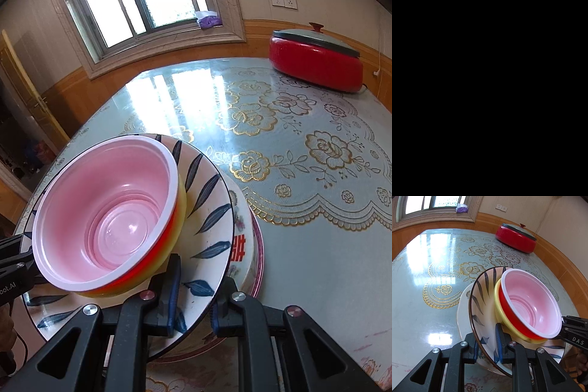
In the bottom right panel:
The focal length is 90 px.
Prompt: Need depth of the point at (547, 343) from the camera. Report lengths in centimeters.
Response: roughly 11.8 centimeters

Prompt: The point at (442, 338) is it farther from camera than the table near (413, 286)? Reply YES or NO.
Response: NO

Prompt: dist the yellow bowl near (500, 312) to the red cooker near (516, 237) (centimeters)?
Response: roughly 60.2 centimeters

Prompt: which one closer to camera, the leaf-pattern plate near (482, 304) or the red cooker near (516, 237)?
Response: the leaf-pattern plate

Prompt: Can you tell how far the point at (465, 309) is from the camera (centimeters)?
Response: roughly 13.7 centimeters

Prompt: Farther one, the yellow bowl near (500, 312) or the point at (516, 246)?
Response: the point at (516, 246)

